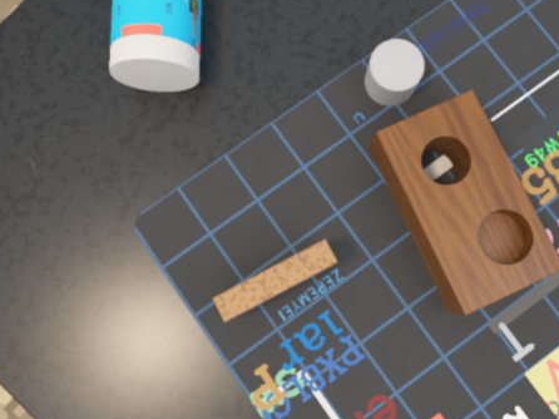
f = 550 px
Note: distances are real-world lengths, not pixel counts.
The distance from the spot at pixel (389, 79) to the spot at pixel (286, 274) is 5.5 inches.
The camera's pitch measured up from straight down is 8 deg.
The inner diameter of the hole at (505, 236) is 1.3 inches.
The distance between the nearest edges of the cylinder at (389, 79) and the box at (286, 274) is 4.1 inches.
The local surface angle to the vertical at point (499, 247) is 90 deg.
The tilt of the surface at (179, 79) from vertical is 0 deg.
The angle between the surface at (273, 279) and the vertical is 90 deg.
